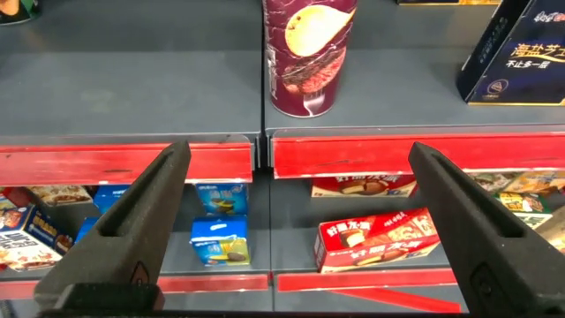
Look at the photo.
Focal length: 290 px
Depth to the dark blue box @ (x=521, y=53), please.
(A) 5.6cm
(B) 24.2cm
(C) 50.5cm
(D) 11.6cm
B
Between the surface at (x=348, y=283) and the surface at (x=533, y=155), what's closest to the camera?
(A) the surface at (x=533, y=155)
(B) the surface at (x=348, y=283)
A
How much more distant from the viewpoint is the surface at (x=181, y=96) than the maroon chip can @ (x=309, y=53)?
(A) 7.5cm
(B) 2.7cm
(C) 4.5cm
A
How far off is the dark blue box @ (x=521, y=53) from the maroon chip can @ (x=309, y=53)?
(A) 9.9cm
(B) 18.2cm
B
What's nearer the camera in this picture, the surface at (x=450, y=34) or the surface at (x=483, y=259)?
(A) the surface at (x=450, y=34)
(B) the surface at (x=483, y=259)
B
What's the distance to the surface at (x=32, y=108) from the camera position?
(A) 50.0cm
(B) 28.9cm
B
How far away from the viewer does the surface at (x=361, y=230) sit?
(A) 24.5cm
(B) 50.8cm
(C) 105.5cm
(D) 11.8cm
B
